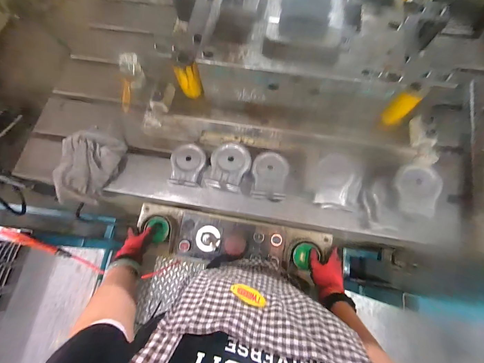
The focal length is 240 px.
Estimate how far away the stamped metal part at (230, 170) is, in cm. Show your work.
Opposite edges: (235, 143), (223, 189)
True size ~ 12.3 cm
Apparent size = sqrt((235 - 223)**2 + (189 - 143)**2) = 48 px
Distance from the camera = focal length * true size / apparent size = 240 * 12.3 / 48 = 61.5 cm
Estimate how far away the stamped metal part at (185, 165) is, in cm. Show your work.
Opposite edges: (187, 143), (187, 186)
True size ~ 11.3 cm
Apparent size = 186 - 143 = 43 px
Distance from the camera = focal length * true size / apparent size = 240 * 11.3 / 43 = 63.1 cm
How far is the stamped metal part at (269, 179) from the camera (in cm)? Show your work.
Opposite edges: (270, 151), (270, 200)
True size ~ 13.0 cm
Apparent size = 200 - 151 = 49 px
Distance from the camera = focal length * true size / apparent size = 240 * 13.0 / 49 = 63.7 cm
